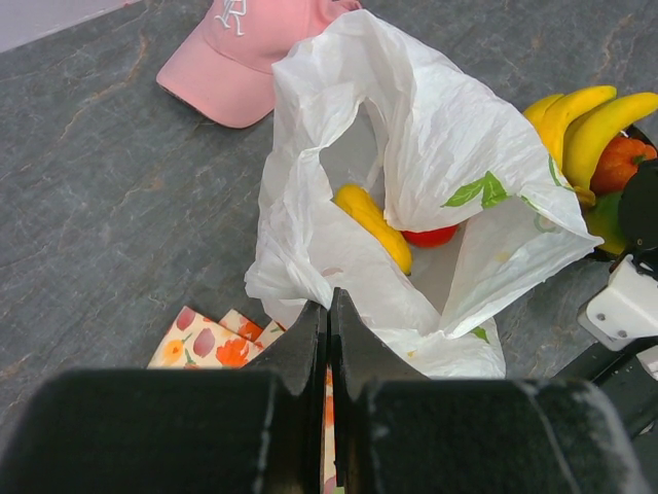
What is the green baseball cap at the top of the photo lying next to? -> The cap is pink, not green, and it lies next to a white plastic bag.
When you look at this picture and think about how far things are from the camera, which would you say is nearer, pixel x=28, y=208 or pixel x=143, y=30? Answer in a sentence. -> It's pixel x=28, y=208.
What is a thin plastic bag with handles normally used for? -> Carrying shopping
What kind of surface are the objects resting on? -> A dark grey, marble-look surface
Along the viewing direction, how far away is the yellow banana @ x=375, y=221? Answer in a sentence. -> That's 41.6 centimetres.
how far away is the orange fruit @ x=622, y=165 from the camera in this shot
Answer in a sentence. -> Its depth is about 47.1 centimetres.
